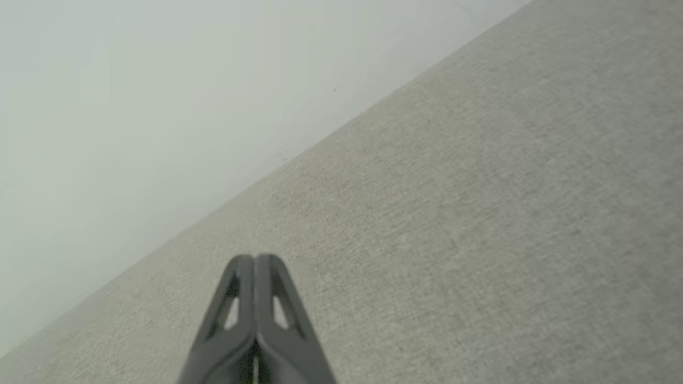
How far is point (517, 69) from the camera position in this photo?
0.35 metres

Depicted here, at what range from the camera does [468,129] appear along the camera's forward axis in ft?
1.06

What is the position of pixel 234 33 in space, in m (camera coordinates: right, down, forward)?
(-0.128, -0.188, 0.566)

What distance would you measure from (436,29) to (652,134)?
0.40 meters

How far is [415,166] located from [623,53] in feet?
0.41

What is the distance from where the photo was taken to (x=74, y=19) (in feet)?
1.74

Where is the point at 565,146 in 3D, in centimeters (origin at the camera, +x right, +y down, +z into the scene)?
(11.1, -2.2, 26.3)

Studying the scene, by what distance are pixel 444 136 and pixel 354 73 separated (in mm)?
304

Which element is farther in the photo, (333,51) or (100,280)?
(100,280)

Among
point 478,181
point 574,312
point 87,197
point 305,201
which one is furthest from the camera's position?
point 87,197

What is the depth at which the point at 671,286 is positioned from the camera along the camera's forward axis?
0.18m

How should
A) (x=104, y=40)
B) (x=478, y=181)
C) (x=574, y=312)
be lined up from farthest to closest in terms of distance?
(x=104, y=40) > (x=478, y=181) > (x=574, y=312)

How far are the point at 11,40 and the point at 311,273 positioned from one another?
20.07 inches

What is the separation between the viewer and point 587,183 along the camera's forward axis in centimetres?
23.7

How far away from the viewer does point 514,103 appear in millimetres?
316

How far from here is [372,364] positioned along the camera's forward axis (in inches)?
8.53

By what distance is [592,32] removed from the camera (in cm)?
33.0

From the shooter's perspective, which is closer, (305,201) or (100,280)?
(305,201)

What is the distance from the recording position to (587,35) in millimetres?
332

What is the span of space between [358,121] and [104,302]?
1.061 ft

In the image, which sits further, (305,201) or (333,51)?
(333,51)

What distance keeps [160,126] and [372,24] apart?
0.960ft

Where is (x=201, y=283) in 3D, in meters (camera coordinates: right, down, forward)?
(-0.112, 0.072, 0.359)
